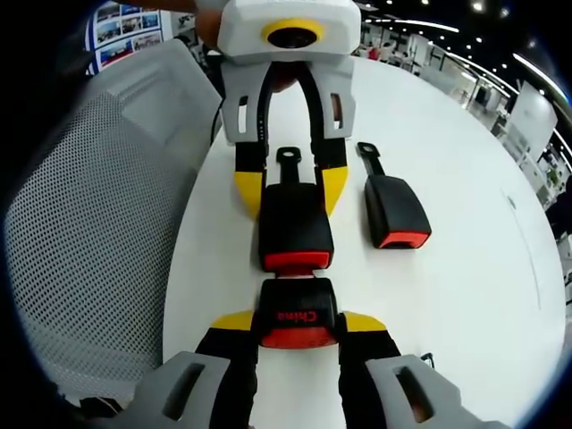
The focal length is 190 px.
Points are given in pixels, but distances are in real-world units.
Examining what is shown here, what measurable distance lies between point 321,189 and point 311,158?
0.09m

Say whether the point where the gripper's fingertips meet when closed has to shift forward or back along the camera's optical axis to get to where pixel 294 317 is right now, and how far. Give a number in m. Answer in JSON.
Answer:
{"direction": "back", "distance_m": 0.025}

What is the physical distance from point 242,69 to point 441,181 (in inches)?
11.37

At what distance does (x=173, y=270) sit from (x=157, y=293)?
4.2 centimetres

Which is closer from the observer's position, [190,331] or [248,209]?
[190,331]

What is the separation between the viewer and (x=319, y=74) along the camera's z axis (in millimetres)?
106

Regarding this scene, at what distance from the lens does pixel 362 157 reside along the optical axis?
0.754 feet

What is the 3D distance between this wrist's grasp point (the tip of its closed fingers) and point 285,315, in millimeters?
25

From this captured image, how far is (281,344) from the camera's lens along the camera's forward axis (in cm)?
9.5

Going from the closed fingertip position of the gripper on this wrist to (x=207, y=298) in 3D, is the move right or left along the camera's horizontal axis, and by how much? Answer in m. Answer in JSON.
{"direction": "left", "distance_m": 0.073}

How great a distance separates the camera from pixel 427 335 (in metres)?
0.11

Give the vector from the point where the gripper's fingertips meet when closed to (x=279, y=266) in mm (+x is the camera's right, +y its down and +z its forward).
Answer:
(-13, -28, 12)

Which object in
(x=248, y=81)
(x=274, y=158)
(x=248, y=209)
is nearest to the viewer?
(x=248, y=81)

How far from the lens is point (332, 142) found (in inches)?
5.48

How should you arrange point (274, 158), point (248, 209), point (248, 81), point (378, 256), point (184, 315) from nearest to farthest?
point (248, 81)
point (184, 315)
point (378, 256)
point (248, 209)
point (274, 158)

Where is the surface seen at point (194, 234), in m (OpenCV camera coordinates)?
(-0.095, 0.013, 0.167)

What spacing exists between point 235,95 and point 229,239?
0.12 meters

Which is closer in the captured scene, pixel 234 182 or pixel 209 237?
pixel 209 237

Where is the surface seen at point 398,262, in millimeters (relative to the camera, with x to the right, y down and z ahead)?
(98, 38, 153)

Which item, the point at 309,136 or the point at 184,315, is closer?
the point at 184,315

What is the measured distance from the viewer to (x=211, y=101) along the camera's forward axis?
276 mm

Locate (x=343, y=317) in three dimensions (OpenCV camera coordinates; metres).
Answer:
(0.029, 0.055, 0.094)

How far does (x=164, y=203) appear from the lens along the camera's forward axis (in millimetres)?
192

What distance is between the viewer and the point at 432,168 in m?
0.23

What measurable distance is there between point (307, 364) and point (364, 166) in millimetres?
221

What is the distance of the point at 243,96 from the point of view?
112 mm

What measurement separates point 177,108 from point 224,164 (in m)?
0.14
